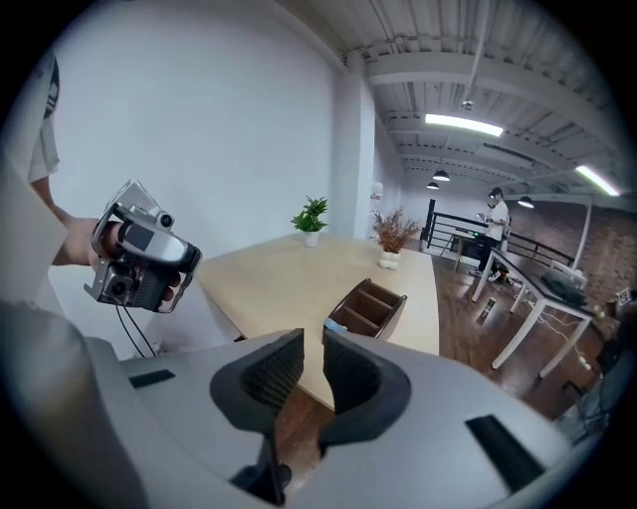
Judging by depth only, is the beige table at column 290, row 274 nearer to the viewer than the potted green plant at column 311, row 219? yes
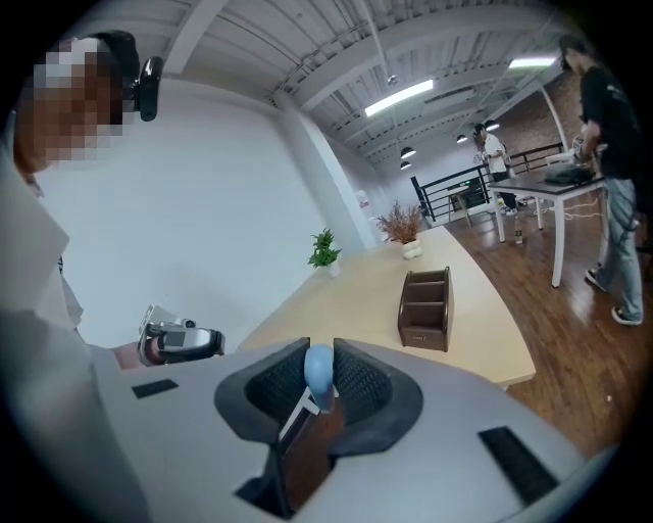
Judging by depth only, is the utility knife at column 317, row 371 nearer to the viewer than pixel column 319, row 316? yes
